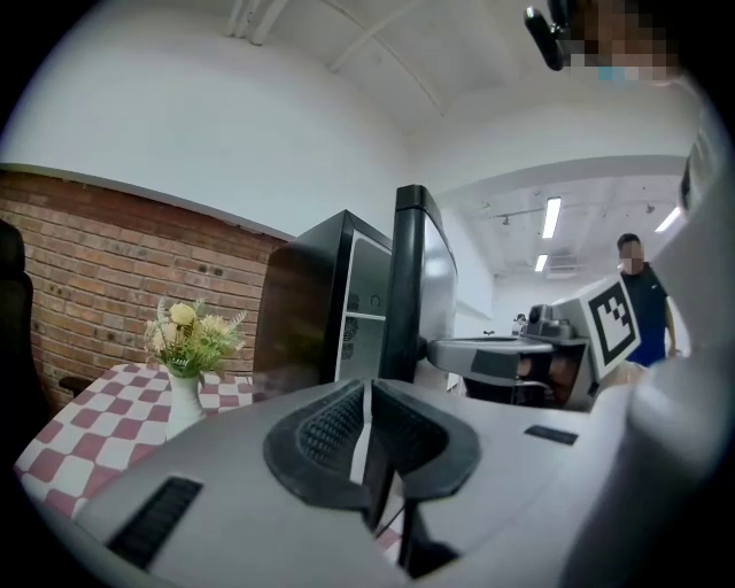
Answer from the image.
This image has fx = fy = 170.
Input: Checking: how far is the spot at x=521, y=241 from the spot at x=419, y=230 in m?
Output: About 4.461 meters apart.
Input: Depth reading at the spot at x=248, y=188 in m?
Output: It's 0.612 meters away.
Input: How much distance separates the camera from the spot at x=295, y=287 in m?
Output: 0.285 meters from the camera.
Input: I'm trying to tell which is farther from the camera, the spot at x=512, y=393 or the spot at x=521, y=241.
Output: The spot at x=521, y=241 is more distant.
